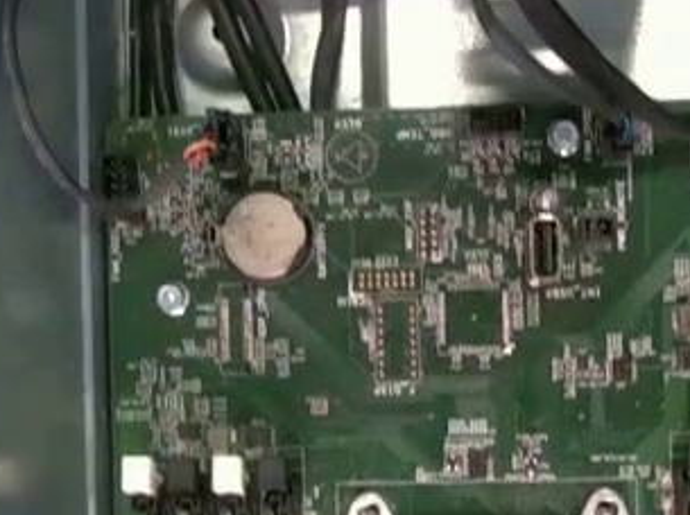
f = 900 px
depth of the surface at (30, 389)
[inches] 8 in
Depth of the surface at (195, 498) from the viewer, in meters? 0.20 m
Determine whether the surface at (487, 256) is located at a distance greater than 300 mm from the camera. nope
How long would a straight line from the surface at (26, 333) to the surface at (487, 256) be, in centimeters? 10 cm
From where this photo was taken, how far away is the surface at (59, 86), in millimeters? 211 mm
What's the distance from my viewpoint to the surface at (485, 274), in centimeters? 21 cm
